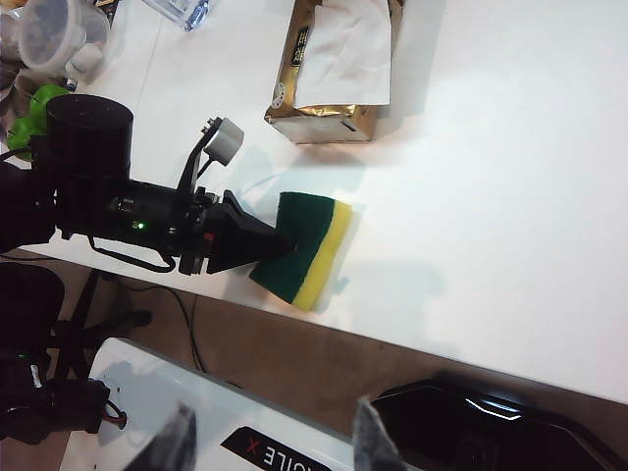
(1) distance camera the sponge
(Unit: cm) Digits only.
Solution: 40.5
